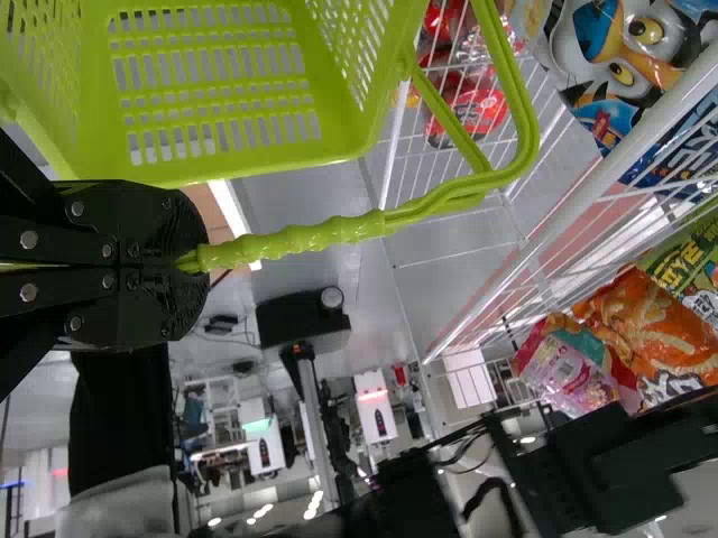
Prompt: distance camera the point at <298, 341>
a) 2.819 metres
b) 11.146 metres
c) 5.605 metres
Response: a)

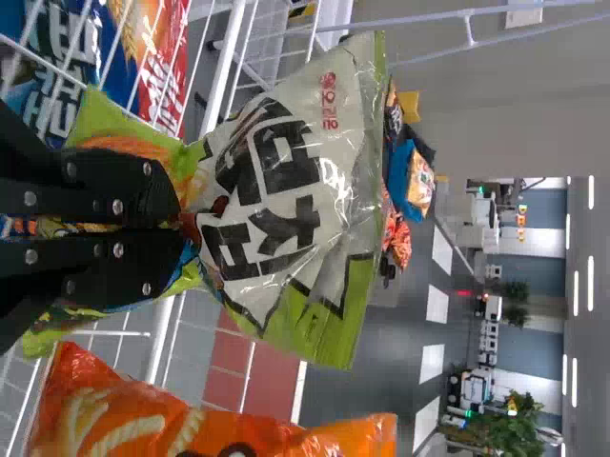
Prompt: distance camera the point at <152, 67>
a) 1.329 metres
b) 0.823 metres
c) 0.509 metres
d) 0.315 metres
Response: d)

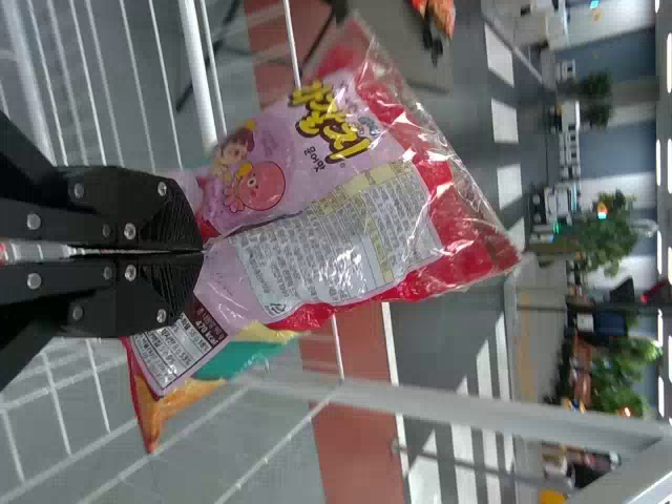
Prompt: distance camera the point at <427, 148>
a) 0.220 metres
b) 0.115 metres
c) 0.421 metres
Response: a)

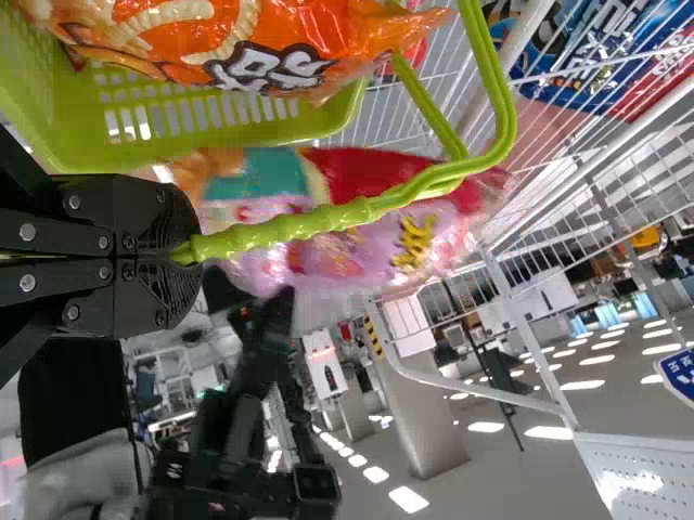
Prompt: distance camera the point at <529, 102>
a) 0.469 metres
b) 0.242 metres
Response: a)

